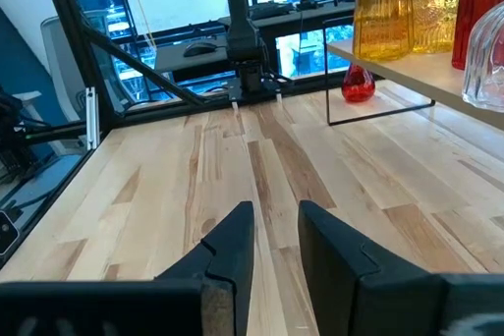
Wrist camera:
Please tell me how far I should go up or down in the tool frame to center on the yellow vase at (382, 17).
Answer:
Up: 8.0 cm.
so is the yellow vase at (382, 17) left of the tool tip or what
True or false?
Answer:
False.
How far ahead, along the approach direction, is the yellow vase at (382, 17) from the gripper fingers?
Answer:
27.9 cm.
